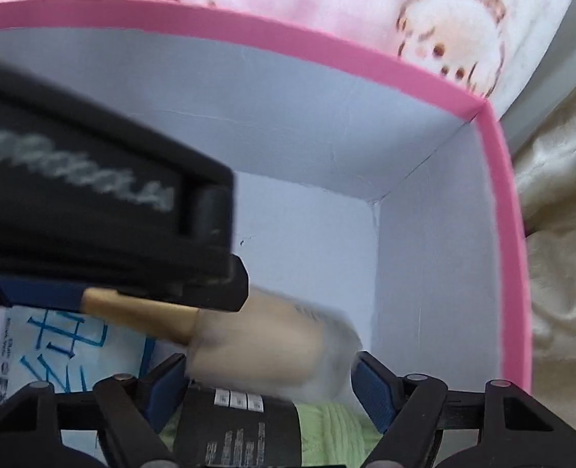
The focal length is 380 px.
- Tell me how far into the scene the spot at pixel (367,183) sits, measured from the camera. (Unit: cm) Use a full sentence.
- The z-distance from the camera to the spot at pixel (367,183) is 21.5 cm.
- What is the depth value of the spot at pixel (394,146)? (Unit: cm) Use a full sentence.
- The range from the camera to the spot at pixel (394,146) is 17.9 cm.
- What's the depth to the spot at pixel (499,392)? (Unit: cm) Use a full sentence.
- The camera is separated from the spot at pixel (499,392) by 7.8 cm.
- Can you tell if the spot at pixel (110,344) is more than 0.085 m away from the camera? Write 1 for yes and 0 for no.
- 1
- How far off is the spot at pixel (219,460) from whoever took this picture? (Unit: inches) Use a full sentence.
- Looking through the camera, the spot at pixel (219,460) is about 4.0 in away.
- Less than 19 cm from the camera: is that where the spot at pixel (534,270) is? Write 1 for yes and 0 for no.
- 0
